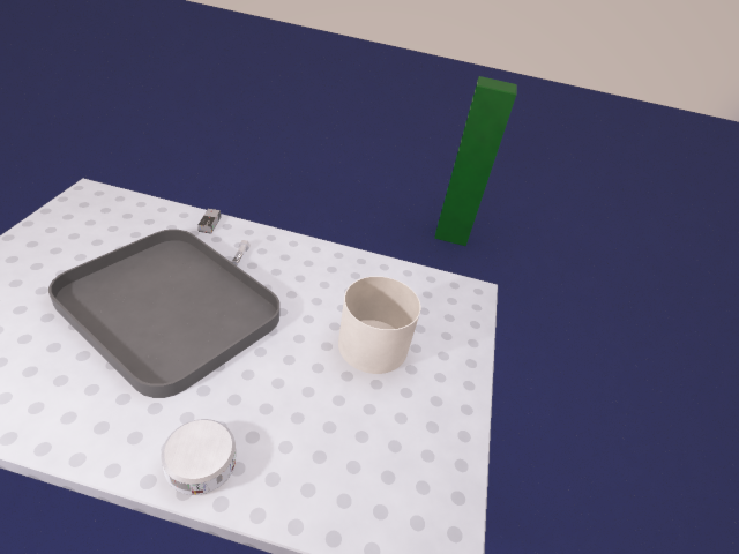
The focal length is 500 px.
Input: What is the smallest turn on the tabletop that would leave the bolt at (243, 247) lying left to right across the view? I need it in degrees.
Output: 82°
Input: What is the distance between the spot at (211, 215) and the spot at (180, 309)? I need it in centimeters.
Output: 24.9 cm
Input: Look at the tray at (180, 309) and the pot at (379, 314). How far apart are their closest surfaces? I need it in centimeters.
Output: 10.2 cm
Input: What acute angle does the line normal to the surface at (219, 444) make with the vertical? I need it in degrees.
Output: 0°
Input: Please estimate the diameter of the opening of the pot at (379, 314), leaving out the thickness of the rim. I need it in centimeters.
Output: 11.2 cm
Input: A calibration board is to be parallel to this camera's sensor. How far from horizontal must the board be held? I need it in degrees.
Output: 50°
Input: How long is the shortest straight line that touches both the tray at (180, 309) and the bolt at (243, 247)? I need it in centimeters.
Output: 1.1 cm
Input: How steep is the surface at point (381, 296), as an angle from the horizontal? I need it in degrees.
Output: 89°
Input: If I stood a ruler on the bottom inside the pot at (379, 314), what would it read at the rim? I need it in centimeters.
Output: 9.7 cm
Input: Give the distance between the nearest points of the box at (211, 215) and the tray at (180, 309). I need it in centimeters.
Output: 3.7 cm
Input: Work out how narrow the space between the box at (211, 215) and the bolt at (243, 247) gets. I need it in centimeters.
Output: 6.7 cm
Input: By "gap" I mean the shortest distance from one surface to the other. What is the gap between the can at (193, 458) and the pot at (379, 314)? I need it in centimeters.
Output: 20.9 cm
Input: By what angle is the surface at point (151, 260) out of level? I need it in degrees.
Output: 0°
